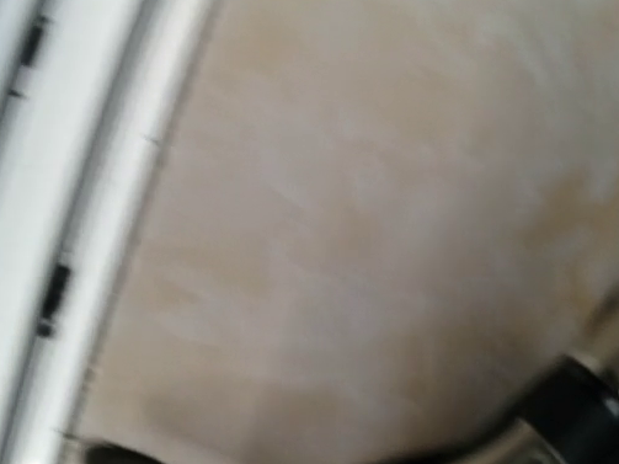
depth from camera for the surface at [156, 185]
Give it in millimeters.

Roughly 165mm.

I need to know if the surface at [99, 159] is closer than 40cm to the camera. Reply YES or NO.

YES.

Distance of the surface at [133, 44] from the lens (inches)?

Roughly 6.5in.

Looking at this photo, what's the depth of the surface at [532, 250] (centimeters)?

Roughly 17.2cm.

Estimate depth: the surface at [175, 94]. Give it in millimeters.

Roughly 165mm.

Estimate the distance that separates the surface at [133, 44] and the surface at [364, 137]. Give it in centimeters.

Roughly 6.8cm.

